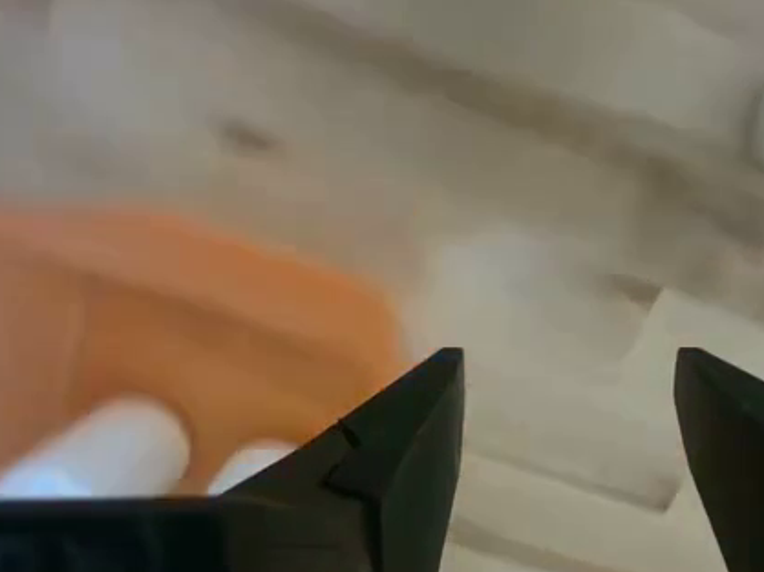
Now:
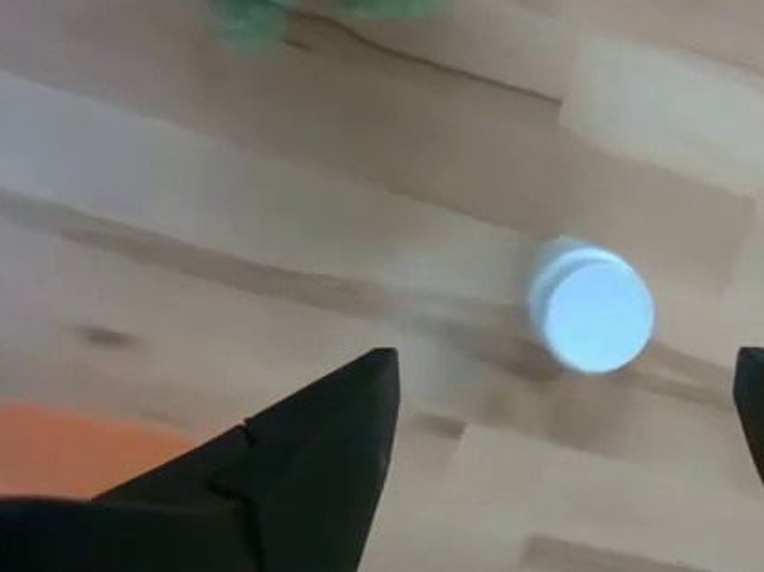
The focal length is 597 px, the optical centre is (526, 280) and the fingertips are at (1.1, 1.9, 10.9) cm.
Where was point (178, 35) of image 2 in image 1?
out of view
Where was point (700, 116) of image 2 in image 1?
out of view
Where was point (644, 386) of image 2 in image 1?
out of view
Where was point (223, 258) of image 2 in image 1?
[391, 45]
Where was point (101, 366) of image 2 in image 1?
[237, 173]
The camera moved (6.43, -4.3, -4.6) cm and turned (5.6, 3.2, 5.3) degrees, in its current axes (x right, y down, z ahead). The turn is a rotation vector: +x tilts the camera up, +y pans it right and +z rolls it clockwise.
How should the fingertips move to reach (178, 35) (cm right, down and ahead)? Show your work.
In image 1: out of view, so can't triangulate
Depth by eye ≈ 22.9 cm
Right of the camera ≈ -13.5 cm
Down from the camera ≈ -9.5 cm
Offset = (right, down, depth) - fingertips = (-13.5, -9.5, 22.9) - (1.1, 1.9, 10.9) = (-14.6, -11.4, 12.0) cm
Would the fingertips close on that exact spot? no
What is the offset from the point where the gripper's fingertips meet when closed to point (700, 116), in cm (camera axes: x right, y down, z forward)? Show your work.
In image 1: out of view, so can't triangulate
Depth by eye ≈ 25.4 cm
Right of the camera = (x - centre x) · depth / focal length = (700 - 526) · 25.4 / 597 = 7.4 cm
Down from the camera = (y - centre y) · depth / focal length = (116 - 280) · 25.4 / 597 = -7.0 cm
Offset = (right, down, depth) - fingertips = (7.4, -7.0, 25.4) - (1.1, 1.9, 10.9) = (6.3, -8.9, 14.5) cm
Would the fingertips close on that exact spot? no
